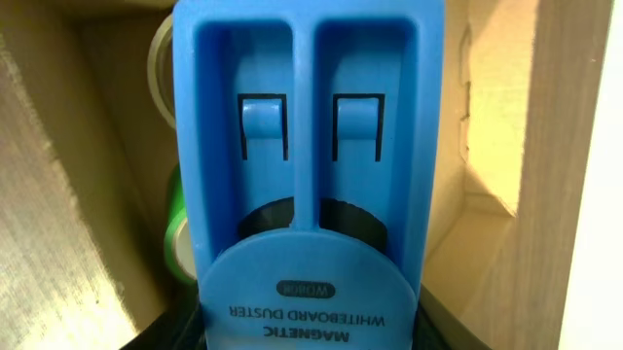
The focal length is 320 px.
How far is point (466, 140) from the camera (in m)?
0.253
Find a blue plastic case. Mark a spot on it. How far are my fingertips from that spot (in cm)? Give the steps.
Where the fingertips would meet: at (308, 289), depth ≈ 9.5 cm
Blue plastic case: at (308, 76), depth ≈ 6.1 cm
Forward = object depth - fingertip depth = 6.1 - 9.5 = -3.4 cm
Right of the fingertips ≈ 0.0 cm
Down from the fingertips ≈ -5.4 cm
Distance = √(forward² + right² + down²) = √((-3.4)² + 0.0² + (-5.4)²) = 6.4 cm
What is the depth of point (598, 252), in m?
0.397
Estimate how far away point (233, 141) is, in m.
0.074
